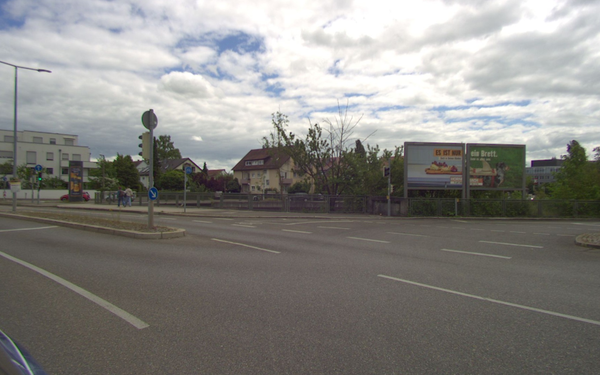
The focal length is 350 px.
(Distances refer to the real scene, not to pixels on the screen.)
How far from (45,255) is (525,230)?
1652 cm

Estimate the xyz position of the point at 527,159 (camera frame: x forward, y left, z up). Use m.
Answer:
(21.94, -14.24, 1.73)

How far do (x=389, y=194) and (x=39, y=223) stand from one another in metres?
17.6

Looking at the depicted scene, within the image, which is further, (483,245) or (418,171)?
(418,171)

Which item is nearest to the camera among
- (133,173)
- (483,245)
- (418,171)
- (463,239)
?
(483,245)

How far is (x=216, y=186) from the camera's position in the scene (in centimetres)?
6988

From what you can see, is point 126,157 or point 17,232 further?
point 126,157

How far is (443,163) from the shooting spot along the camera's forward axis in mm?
21447

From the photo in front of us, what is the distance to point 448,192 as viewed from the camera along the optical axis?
23.4 metres

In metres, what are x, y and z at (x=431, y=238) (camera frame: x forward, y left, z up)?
(11.15, -4.19, -1.56)

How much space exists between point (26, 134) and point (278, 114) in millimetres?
66172

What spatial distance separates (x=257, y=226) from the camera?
1488 centimetres

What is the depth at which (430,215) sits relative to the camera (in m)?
20.8

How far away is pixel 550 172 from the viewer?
2456 centimetres

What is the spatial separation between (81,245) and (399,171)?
17.8 meters

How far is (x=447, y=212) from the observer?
68.5 feet

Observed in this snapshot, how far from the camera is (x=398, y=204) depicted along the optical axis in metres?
22.5

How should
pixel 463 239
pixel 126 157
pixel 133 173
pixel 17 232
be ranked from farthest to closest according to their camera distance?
pixel 126 157 > pixel 133 173 > pixel 17 232 > pixel 463 239

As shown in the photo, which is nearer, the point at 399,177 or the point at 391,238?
the point at 391,238

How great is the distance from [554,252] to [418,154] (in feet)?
43.0

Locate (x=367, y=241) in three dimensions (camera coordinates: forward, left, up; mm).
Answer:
(10234, -1962, -1525)

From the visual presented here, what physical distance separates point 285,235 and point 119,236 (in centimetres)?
512

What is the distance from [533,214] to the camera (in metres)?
21.7
